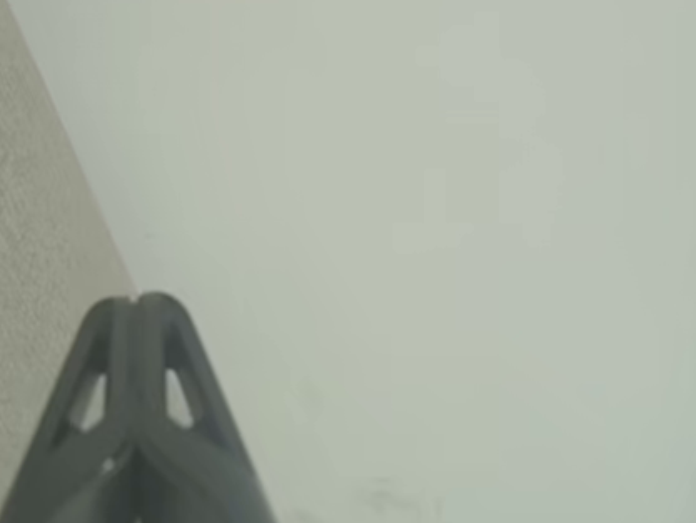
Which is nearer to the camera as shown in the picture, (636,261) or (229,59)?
(229,59)

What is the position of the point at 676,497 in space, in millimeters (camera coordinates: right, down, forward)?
(364, 266, 1018)

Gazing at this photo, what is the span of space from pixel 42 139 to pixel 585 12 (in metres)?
0.440

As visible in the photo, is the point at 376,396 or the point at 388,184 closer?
the point at 388,184

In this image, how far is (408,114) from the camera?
0.692 meters

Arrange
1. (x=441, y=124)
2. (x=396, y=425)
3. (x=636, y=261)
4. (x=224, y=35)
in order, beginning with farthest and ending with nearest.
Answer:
(x=396, y=425)
(x=636, y=261)
(x=441, y=124)
(x=224, y=35)

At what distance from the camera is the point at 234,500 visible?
7.5 centimetres

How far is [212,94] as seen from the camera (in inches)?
25.90

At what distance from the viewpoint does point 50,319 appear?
0.352 metres

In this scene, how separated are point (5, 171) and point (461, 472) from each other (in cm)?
73.5

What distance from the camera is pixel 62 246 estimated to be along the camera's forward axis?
0.385 meters

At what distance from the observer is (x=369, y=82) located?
671 millimetres

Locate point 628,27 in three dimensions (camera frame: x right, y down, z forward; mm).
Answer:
(206, -177, 673)

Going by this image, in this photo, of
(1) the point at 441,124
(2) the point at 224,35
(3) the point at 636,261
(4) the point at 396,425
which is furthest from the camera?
(4) the point at 396,425

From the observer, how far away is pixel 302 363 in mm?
843

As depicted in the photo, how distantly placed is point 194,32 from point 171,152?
10.7 centimetres

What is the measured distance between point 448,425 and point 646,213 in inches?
11.74

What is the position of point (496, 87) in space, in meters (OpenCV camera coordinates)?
(0.113, -0.138, 0.688)

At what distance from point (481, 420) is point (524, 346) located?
0.351 ft

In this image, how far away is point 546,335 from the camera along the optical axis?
2.793 ft

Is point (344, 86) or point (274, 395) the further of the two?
point (274, 395)

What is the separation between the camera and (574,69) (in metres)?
0.687

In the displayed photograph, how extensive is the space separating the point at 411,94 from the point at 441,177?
8.5cm
